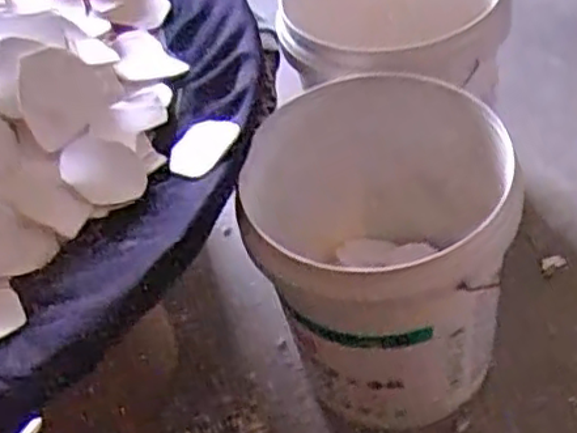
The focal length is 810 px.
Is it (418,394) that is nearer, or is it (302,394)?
(418,394)

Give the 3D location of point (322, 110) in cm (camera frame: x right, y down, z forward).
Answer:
(3.9, -11.7, 89.6)

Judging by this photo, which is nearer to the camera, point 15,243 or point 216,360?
point 15,243

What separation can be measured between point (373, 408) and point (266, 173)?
0.30 meters

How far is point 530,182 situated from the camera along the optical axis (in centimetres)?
112.6

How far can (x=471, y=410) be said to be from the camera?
98.4cm

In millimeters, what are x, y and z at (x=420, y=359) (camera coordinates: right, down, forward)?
(146, 158, 880)

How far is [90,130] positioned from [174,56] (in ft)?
0.51

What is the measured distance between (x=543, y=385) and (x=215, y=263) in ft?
1.63

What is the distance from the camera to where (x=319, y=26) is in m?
1.10

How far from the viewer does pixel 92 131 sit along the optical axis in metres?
0.85

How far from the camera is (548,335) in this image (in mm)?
1032

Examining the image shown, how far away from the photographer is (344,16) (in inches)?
43.05

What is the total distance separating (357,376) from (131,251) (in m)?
0.30

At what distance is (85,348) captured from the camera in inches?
28.32

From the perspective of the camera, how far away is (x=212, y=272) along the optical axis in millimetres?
1183

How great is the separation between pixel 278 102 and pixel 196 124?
148mm

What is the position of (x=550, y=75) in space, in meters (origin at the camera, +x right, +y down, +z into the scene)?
(0.428, -0.232, 1.288)

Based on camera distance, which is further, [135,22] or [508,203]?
[135,22]

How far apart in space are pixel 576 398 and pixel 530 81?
538 millimetres

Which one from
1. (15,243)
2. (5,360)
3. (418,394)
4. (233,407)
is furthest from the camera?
(233,407)

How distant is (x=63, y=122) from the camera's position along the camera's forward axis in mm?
835

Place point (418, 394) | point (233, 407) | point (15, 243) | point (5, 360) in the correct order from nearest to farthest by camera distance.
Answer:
point (5, 360) → point (15, 243) → point (418, 394) → point (233, 407)
